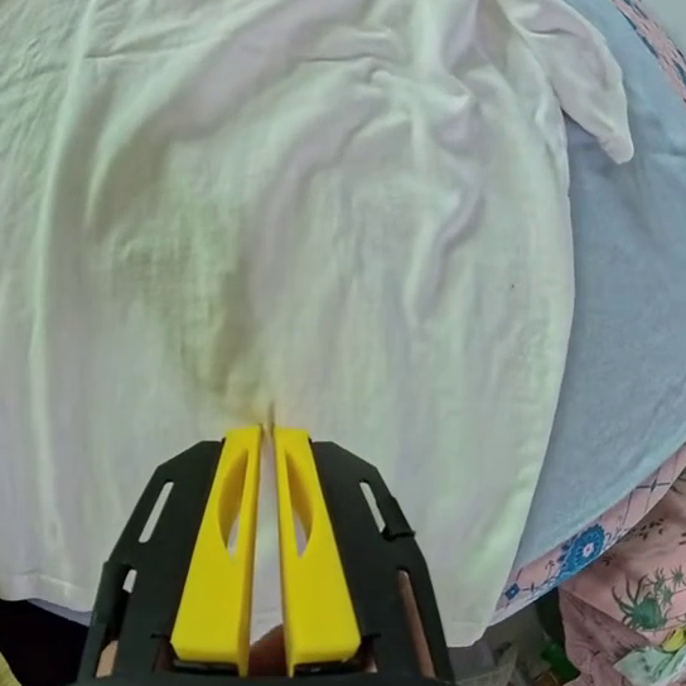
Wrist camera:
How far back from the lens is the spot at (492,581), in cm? ~21.9 cm
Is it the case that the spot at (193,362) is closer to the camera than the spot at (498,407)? Yes
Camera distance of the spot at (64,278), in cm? ~16.2 cm
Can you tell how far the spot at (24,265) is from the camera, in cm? ~15.6 cm
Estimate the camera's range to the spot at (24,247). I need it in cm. ~15.6 cm
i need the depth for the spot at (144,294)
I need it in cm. ~17.2 cm
